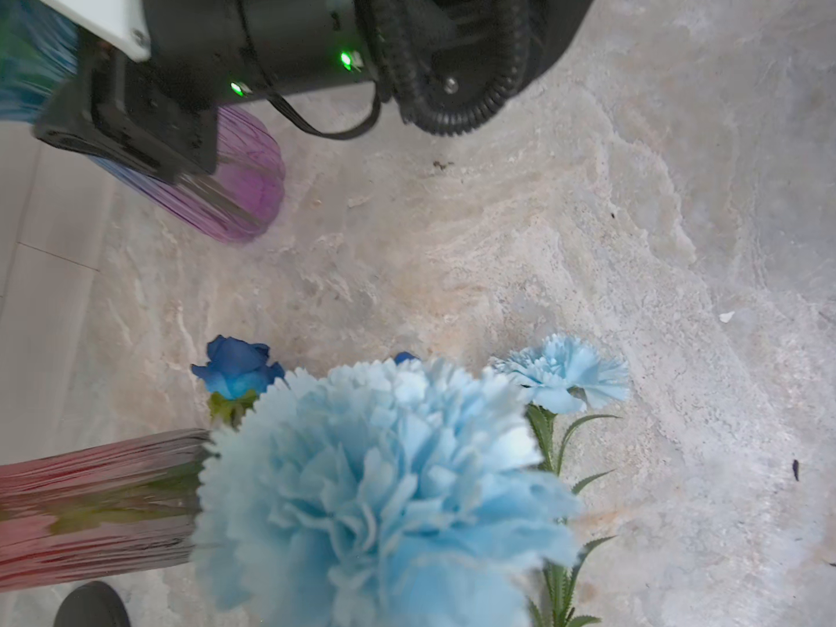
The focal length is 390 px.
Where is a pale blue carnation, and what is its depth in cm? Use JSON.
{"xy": [556, 366], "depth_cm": 21.1}
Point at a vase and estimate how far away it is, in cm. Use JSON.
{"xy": [88, 514], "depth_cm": 24.4}
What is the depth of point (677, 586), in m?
0.219
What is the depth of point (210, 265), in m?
0.402
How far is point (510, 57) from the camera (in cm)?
13.0
